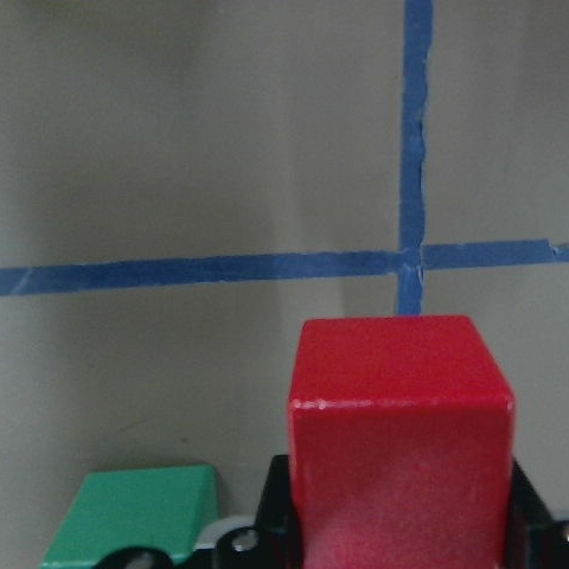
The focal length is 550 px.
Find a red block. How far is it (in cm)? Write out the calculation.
Position in the image: (401, 402)
Endpoints: (291, 442), (511, 442)
Span in the image = 511 - 291 = 220 px
Physical span ≈ 4.7 cm
Depth = focal length · physical span / span in the image = 550 · 4.7 / 220 = 11.8 cm
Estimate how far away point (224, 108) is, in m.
0.184
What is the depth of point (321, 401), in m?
0.115
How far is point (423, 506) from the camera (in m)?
0.120
